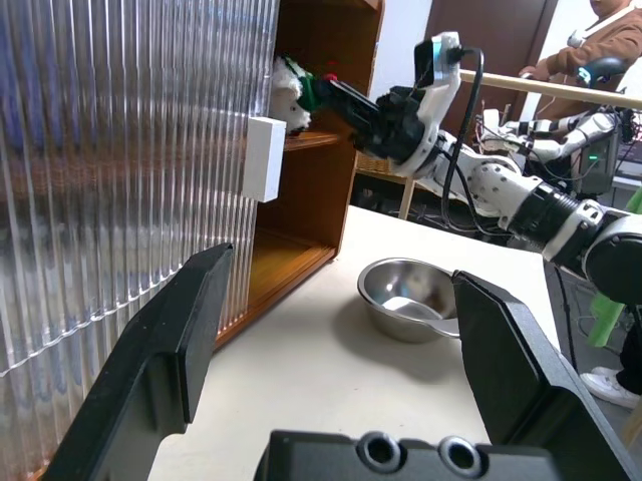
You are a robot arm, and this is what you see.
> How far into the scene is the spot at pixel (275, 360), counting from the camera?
Its depth is about 13.8 in.
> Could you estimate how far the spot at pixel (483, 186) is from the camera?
Close to 15.3 in.
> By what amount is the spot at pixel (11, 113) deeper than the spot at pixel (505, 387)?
My estimate is 2.4 in.
